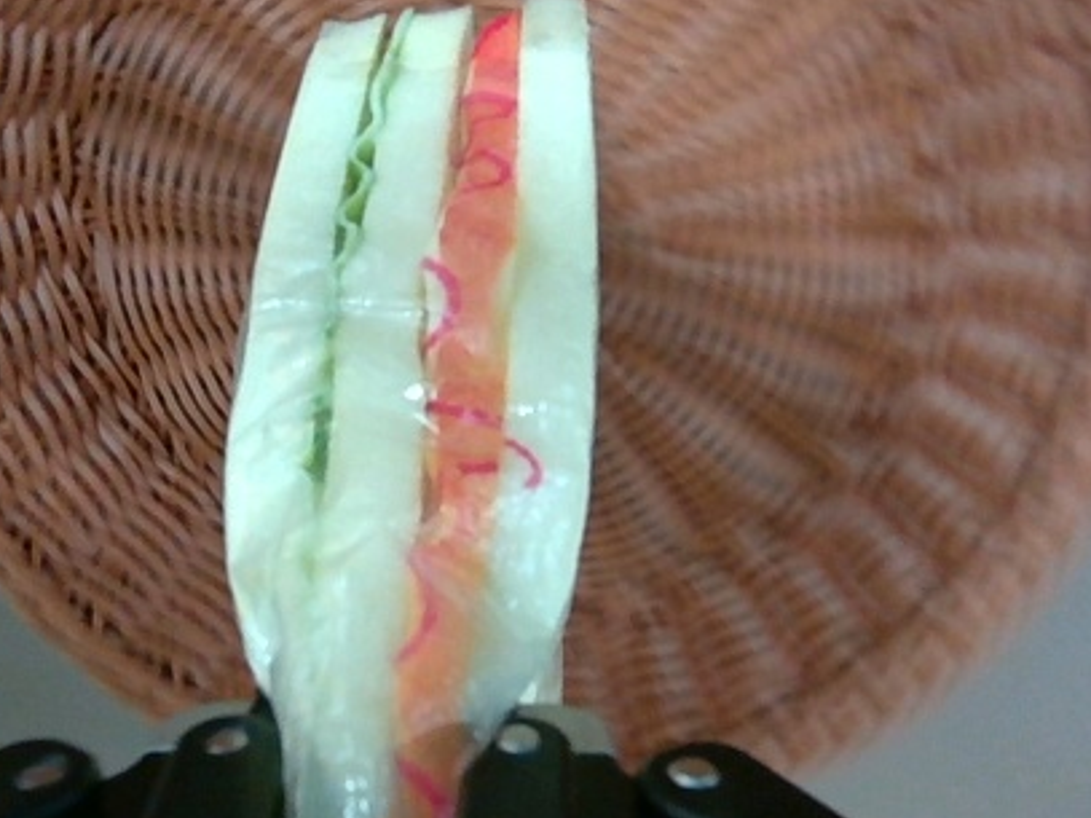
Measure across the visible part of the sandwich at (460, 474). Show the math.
Physical span: about 4.9 cm
Edges: (227, 467), (591, 479)
Span in pixels = sqrt((591 - 227)^2 + (479 - 467)^2) = 364 px
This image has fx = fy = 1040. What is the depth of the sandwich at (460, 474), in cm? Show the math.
Distance = focal length * physical span / span in pixels = 1040 * 4.9 / 364 = 14.0 cm
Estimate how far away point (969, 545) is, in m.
0.24
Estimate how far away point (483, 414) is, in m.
0.14
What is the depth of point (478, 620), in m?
0.13
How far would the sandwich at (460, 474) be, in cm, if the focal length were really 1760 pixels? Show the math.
Distance = focal length * physical span / span in pixels = 1760 * 4.9 / 364 = 23.7 cm
